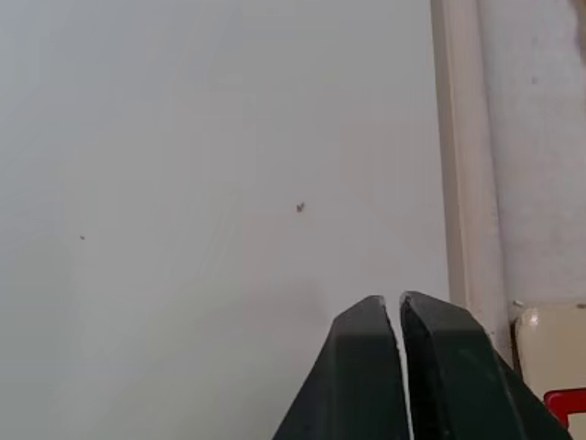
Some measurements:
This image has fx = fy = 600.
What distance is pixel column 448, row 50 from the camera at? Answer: Approximately 15 cm.
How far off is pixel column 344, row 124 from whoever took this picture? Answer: It's 15 cm away.
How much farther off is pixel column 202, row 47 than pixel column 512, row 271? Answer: Roughly 3 cm.
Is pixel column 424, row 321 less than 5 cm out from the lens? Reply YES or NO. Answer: NO.
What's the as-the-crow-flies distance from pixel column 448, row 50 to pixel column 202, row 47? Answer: About 6 cm.
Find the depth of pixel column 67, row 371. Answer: I'd say 13 cm.
